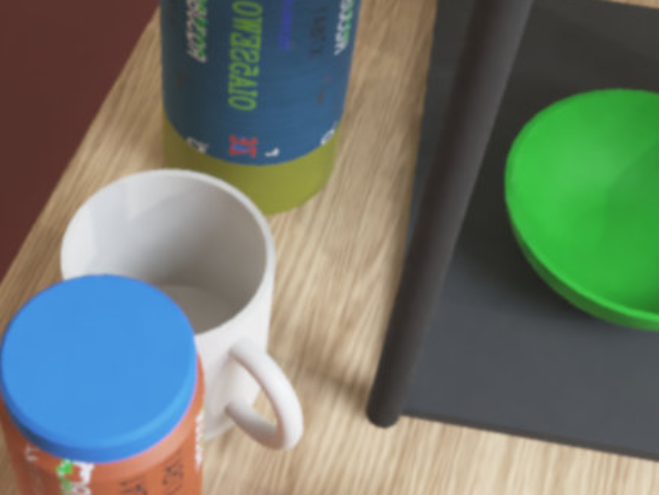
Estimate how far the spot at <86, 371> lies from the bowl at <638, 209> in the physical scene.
Somewhere around 32.0 centimetres.
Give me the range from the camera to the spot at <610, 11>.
I'd estimate 67.9 centimetres.
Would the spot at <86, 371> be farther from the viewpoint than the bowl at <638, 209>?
no
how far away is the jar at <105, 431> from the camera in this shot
It's roughly 36.6 centimetres from the lens.
